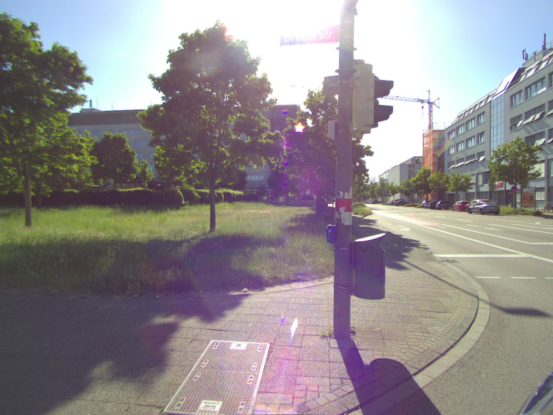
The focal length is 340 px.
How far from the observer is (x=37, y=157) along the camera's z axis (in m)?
16.2

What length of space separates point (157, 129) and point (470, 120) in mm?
72330

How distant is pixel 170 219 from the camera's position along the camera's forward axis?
22123 millimetres

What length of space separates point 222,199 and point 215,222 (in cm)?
3054

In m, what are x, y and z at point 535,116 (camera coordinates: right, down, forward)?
(36.02, -12.15, 46.84)

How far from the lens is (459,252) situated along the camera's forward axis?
35.1 ft

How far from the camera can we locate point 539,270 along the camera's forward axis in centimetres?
782

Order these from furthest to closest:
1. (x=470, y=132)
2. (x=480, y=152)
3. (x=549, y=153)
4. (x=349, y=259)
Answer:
(x=470, y=132) → (x=480, y=152) → (x=549, y=153) → (x=349, y=259)

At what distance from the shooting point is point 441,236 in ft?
50.9

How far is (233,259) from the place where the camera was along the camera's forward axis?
785 centimetres

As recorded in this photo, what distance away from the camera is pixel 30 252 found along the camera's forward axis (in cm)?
758

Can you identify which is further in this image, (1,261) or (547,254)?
(547,254)

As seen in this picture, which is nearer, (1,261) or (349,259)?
(1,261)

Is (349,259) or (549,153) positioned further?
(549,153)

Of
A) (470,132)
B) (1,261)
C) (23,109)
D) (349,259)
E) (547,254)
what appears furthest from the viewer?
(470,132)

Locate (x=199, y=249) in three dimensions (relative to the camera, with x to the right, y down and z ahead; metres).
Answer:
(-1.91, 1.00, 8.52)

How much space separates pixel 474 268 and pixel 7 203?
158 ft

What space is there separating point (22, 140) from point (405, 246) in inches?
623

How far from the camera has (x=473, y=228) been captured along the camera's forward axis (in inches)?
737

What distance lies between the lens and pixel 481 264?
8.88 metres

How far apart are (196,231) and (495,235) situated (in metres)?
13.9

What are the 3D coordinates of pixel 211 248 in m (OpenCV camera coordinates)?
(-1.65, 1.01, 8.77)

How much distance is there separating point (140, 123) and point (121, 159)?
3126cm
